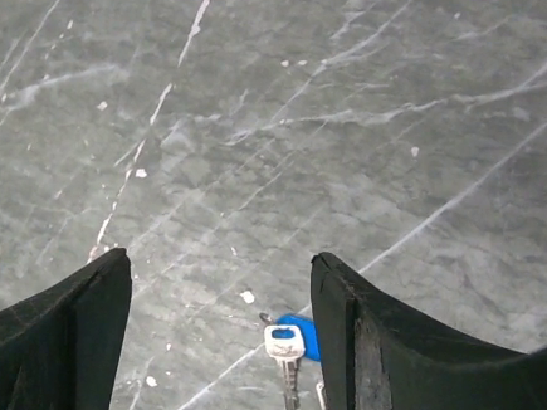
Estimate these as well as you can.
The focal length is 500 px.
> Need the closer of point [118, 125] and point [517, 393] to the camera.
point [517, 393]
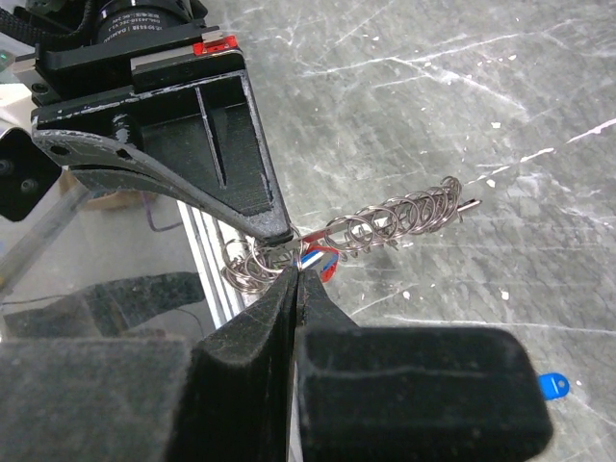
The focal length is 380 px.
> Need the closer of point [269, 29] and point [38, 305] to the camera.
point [269, 29]
